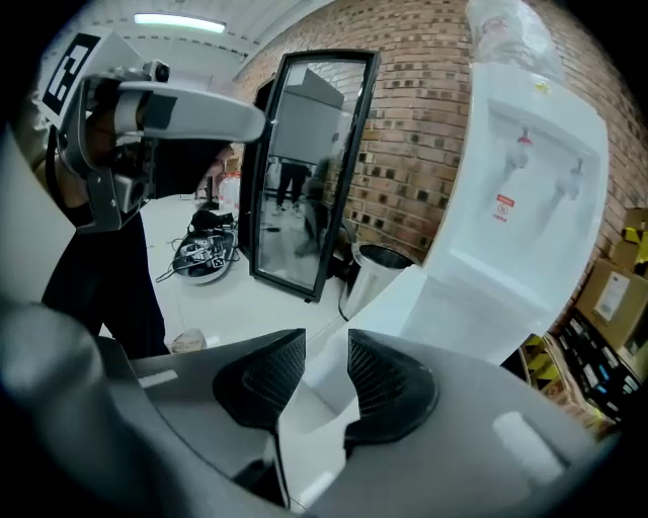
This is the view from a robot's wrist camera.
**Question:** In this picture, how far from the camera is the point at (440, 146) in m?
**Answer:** 0.449 meters.

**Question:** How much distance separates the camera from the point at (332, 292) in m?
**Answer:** 0.763 meters.

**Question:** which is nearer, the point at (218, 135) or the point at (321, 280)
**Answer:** The point at (218, 135).

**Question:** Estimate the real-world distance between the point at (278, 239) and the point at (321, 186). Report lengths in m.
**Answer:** 0.281 meters.

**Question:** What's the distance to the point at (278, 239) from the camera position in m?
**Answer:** 0.632 meters.

